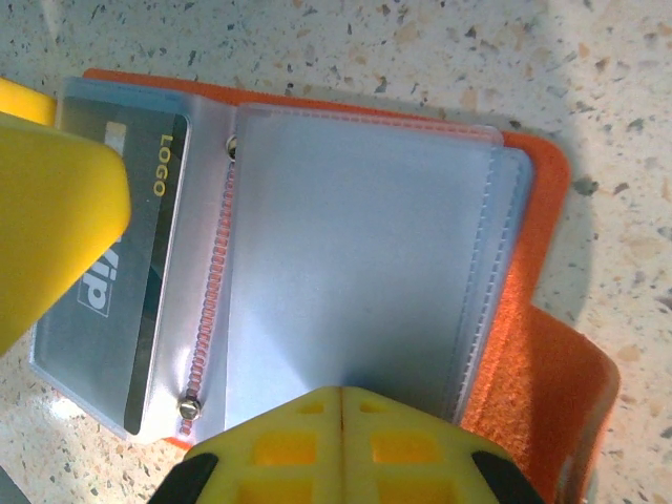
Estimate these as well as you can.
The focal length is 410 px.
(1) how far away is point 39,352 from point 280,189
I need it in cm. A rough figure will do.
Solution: Roughly 10 cm.
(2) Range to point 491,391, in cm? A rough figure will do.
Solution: Maybe 8 cm.
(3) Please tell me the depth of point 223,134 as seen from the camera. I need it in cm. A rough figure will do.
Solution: 10 cm.
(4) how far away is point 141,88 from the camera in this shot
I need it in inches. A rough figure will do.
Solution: Close to 4 in.
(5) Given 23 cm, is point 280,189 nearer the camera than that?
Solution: yep
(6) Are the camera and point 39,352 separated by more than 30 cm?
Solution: nope
